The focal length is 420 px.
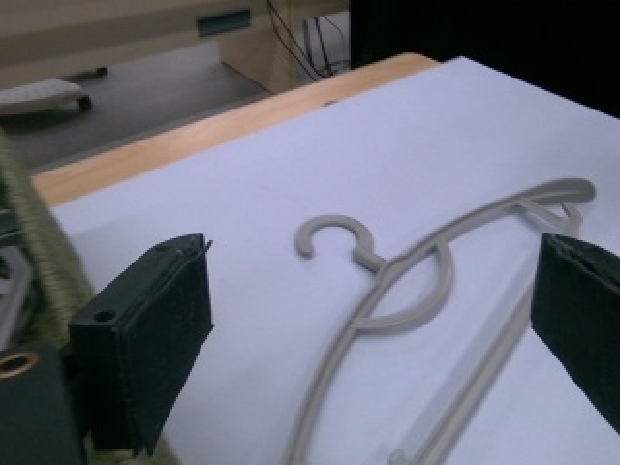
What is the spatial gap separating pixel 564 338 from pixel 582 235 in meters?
0.343

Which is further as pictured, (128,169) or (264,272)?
(128,169)

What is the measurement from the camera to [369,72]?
63.2cm

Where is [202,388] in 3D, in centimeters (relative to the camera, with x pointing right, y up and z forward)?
(-6.6, -9.6, 26.1)

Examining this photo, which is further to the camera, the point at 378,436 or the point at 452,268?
the point at 452,268

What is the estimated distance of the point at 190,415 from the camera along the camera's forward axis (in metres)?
0.248

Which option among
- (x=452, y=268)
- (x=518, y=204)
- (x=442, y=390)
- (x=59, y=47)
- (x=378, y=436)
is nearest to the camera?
(x=378, y=436)

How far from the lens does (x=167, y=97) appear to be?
1.776 meters

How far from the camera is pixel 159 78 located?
190.6 centimetres

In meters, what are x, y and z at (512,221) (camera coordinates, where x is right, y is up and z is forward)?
(0.186, 0.010, 0.377)

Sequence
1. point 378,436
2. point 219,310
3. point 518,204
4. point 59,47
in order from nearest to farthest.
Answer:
1. point 378,436
2. point 219,310
3. point 518,204
4. point 59,47

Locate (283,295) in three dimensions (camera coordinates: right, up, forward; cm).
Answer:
(-1.9, -4.7, 31.4)

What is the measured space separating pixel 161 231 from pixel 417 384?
0.239 meters

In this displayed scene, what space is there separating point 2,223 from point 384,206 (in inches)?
11.80

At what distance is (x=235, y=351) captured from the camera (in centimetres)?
28.0

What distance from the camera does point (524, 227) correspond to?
372mm

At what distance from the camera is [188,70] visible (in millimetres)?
1981

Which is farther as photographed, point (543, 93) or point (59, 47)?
point (59, 47)

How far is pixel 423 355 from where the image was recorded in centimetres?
27.9

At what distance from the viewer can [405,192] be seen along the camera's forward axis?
407 mm

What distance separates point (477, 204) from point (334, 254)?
0.512 feet

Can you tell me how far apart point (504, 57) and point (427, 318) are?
0.969 meters

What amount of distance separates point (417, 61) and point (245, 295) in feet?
1.740
